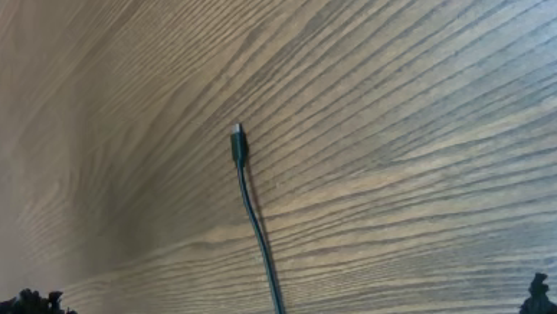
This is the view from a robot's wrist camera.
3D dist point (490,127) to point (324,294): 16.2 cm
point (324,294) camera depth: 32.7 cm
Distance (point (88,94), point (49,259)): 26.5 cm
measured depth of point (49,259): 62.6 cm
